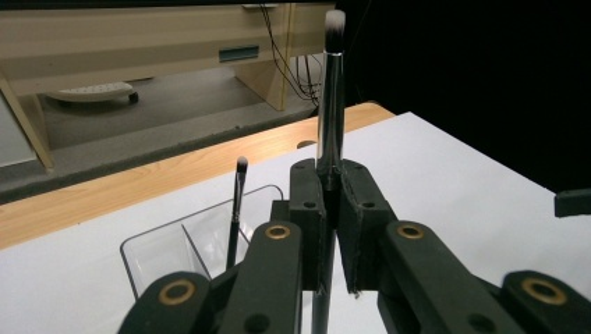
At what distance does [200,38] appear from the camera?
1.338 metres

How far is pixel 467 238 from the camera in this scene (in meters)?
0.379

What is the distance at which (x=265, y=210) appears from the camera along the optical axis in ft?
0.897

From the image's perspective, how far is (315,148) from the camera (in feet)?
1.633

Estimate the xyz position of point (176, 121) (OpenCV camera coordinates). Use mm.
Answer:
(-647, -246, 1634)

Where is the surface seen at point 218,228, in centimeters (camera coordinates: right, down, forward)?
(-6.6, 5.2, 25.5)

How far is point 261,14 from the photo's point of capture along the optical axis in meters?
1.447

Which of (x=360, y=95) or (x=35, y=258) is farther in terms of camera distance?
(x=360, y=95)

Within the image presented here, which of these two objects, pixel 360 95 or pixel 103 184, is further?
pixel 360 95

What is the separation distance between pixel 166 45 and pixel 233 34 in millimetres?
311

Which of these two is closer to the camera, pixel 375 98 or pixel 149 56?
pixel 149 56

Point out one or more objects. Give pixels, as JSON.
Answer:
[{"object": "makeup brush", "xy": [331, 105]}]

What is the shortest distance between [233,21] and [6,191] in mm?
1140

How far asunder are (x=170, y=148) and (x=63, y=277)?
4.068ft

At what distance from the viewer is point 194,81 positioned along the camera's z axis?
204.7cm

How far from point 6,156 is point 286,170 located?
1265 millimetres

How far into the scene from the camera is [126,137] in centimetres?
148.4

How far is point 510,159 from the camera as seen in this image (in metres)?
1.110
